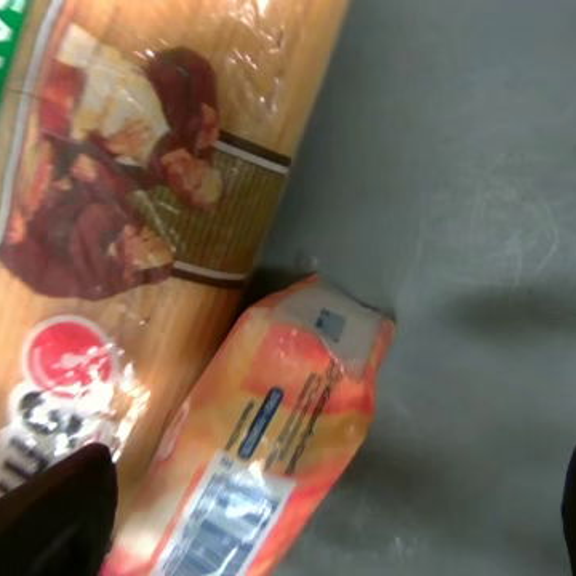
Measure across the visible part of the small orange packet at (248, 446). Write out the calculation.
Real span ≈ 3.3 cm
Edge pixels: (184, 405), (324, 496)
Span in pixels = sqrt((324 - 184)^2 + (496 - 405)^2) = 167 px
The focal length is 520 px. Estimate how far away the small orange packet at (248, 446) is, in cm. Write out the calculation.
Depth = focal length * real span / span in pixels = 520 * 3.3 / 167 = 10.3 cm
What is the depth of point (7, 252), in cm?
11.3
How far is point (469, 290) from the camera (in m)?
0.131
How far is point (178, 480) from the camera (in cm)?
9.9
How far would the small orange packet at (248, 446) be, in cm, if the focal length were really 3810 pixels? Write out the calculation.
Depth = focal length * real span / span in pixels = 3810 * 3.3 / 167 = 75.3 cm
